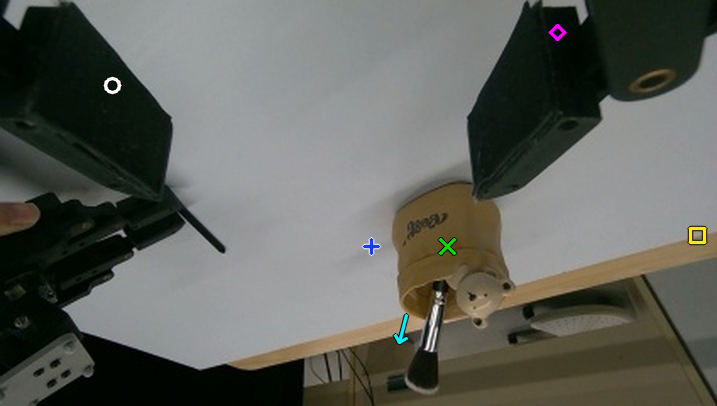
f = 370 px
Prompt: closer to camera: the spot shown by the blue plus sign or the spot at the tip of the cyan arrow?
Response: The spot shown by the blue plus sign

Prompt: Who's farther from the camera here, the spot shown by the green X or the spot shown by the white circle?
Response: The spot shown by the green X

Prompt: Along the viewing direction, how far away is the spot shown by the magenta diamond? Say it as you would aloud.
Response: Seven centimetres

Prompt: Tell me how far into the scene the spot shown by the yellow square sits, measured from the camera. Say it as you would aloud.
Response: Thirty-three centimetres

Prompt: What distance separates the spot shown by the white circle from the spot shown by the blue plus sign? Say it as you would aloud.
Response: Twenty-nine centimetres

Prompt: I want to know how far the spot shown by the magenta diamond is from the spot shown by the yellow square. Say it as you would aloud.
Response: Thirty-eight centimetres

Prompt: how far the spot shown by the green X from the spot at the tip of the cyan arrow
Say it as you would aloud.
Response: One hundred ninety-eight centimetres

